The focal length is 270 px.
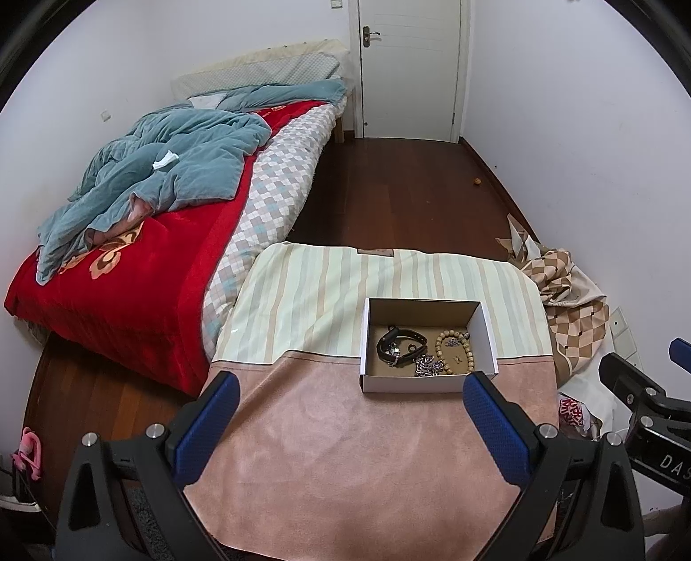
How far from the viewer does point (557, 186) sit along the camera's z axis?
897 millimetres

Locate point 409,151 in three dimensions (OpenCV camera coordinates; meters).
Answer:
(0.505, -1.032, 1.950)

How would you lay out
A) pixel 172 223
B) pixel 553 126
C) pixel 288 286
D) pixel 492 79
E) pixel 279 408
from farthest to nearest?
pixel 492 79 → pixel 553 126 → pixel 172 223 → pixel 288 286 → pixel 279 408

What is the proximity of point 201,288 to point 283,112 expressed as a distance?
4.049 ft

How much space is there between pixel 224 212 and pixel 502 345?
0.66 metres

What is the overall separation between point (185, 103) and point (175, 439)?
2.21 m

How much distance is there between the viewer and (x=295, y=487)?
0.902ft

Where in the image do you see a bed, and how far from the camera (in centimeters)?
[126,268], 49.2 centimeters

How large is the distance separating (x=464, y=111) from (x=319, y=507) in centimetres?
258.3

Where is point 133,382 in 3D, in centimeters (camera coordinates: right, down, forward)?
(-84.7, 39.0, 78.2)

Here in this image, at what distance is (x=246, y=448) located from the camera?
30.9 centimetres

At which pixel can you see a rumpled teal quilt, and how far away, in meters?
(170, 170), 0.638 meters

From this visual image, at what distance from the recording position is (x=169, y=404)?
2.425 ft

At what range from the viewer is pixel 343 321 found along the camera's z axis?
0.43 meters

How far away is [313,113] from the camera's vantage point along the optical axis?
1256 millimetres

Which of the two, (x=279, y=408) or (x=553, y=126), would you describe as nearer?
(x=279, y=408)

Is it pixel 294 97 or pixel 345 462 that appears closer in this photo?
pixel 345 462

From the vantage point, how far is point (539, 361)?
36.4 centimetres

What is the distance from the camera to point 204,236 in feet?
1.76
